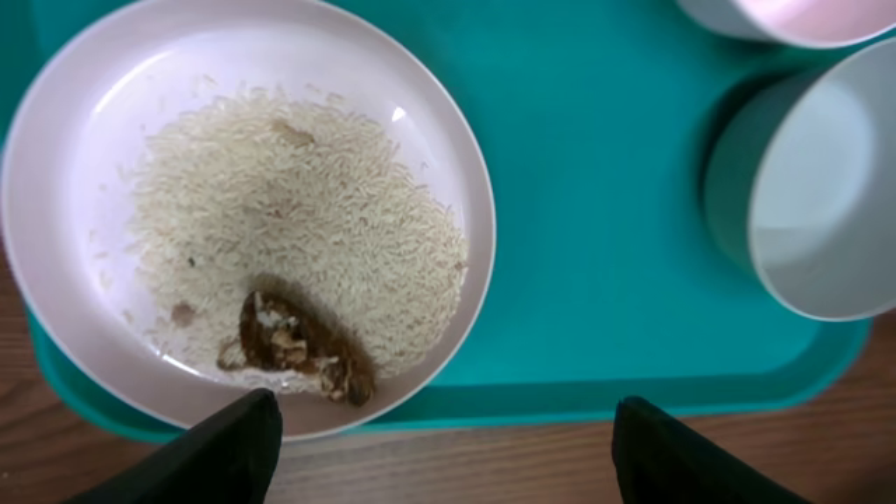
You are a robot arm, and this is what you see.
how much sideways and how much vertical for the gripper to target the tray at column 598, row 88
2.7 inches right / 1.9 inches up
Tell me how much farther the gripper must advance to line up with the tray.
5.8 inches
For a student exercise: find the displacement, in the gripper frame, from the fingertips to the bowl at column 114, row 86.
4.8 inches left / 2.2 inches up / 4.1 inches forward
